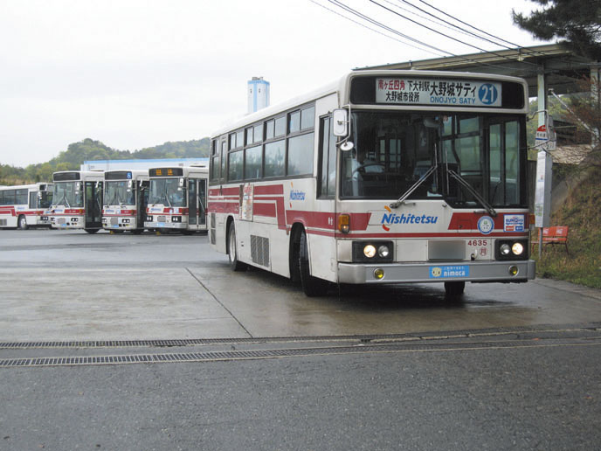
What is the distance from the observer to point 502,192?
9.98 metres

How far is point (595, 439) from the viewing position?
4.50 meters

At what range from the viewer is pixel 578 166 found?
678 inches

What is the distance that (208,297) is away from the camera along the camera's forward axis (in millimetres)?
11095

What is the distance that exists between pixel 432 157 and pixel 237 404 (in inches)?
208

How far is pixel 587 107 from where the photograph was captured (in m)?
15.1

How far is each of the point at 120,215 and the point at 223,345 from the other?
29317 millimetres

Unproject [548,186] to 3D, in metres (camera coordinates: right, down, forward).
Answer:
(4.86, -0.76, 14.76)

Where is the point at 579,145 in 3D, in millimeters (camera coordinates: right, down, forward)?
(6127, -1755, 16496)

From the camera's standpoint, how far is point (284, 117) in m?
12.0

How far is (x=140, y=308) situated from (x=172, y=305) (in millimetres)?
464

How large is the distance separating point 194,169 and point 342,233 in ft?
79.9

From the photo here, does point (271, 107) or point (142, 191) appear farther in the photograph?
point (142, 191)

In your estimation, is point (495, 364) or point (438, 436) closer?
point (438, 436)

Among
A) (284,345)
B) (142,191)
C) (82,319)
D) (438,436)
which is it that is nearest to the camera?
(438,436)

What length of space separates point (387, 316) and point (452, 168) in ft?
6.84

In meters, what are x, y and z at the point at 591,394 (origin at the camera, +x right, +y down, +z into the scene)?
(2.14, 1.24, 5.53)

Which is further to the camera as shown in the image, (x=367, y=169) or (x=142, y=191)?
(x=142, y=191)

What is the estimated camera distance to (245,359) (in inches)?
270

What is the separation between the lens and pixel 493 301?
11045mm

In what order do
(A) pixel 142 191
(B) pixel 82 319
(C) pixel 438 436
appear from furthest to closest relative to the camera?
(A) pixel 142 191, (B) pixel 82 319, (C) pixel 438 436

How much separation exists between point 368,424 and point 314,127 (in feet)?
21.0

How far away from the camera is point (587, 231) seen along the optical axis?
60.3ft
